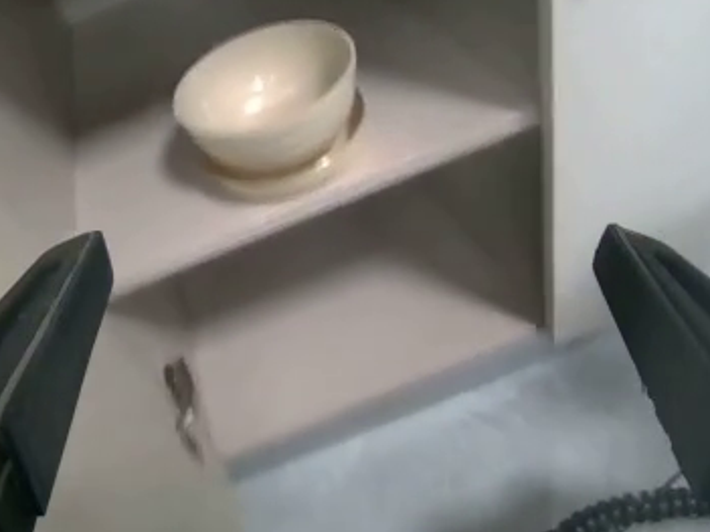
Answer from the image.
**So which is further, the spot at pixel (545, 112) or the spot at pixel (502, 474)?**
spot at pixel (502, 474)

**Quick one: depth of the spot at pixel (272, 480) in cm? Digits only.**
83.4

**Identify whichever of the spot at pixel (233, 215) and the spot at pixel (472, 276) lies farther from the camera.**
spot at pixel (472, 276)

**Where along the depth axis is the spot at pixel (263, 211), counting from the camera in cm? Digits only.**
53.0

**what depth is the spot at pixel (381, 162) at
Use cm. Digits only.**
54.1

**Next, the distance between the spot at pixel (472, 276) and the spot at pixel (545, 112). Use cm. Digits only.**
32.6

